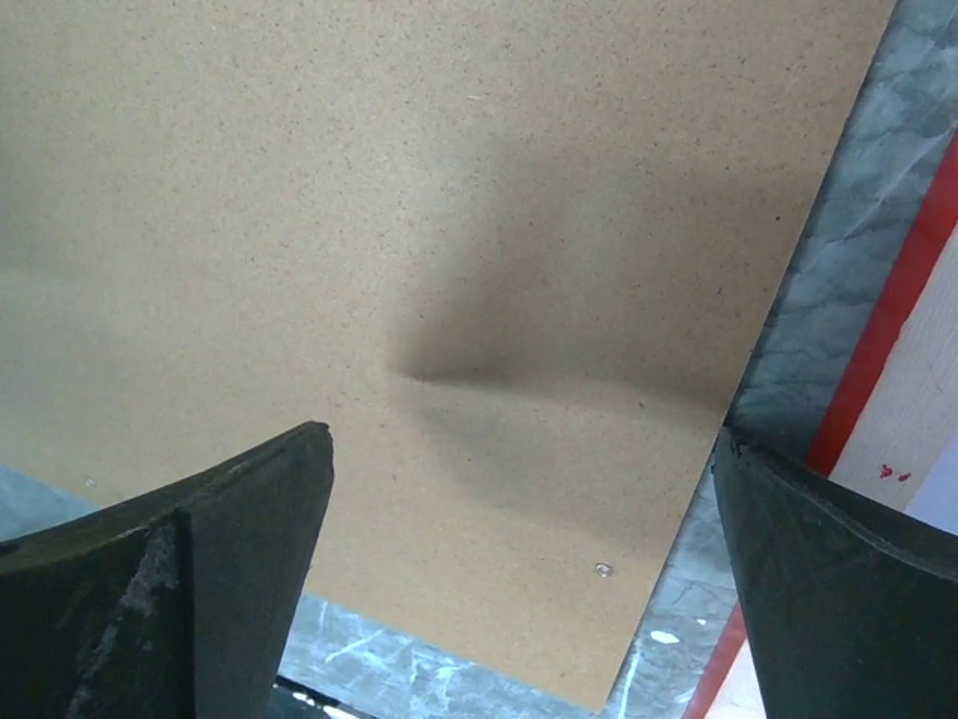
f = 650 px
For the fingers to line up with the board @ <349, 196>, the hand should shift 39 mm to the left.
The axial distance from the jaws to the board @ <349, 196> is 42 mm.
